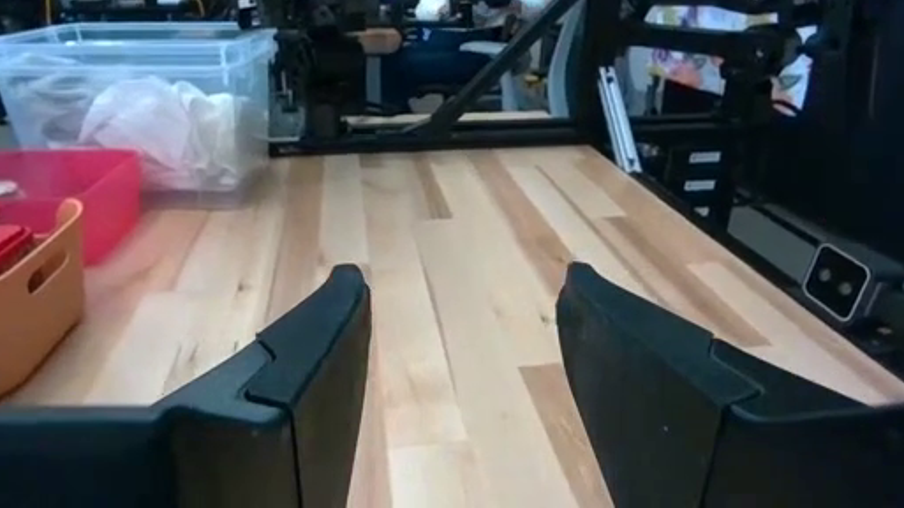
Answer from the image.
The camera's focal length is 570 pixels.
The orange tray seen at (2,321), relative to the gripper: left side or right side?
Left

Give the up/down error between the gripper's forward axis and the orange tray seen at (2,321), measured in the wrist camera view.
0.123 meters down

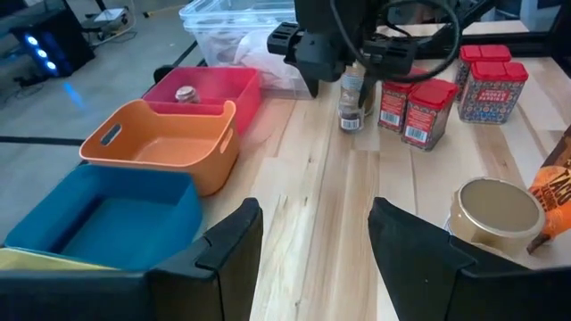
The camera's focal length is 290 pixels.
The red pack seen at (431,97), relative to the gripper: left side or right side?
Right

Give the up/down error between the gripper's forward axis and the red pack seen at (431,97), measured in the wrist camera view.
0.007 meters up

